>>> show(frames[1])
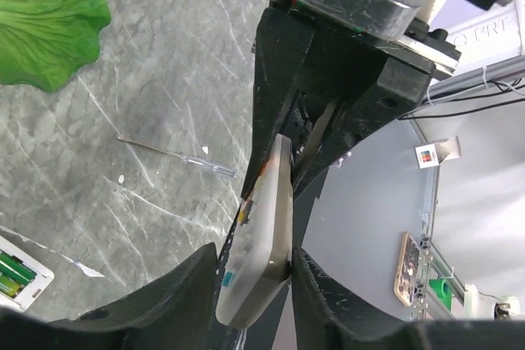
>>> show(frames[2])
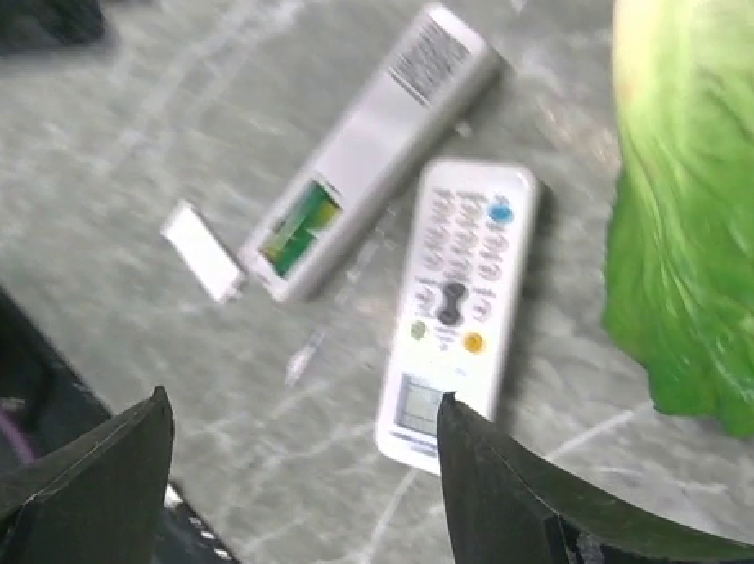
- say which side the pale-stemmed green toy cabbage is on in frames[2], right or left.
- right
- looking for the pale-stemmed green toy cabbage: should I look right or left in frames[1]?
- left
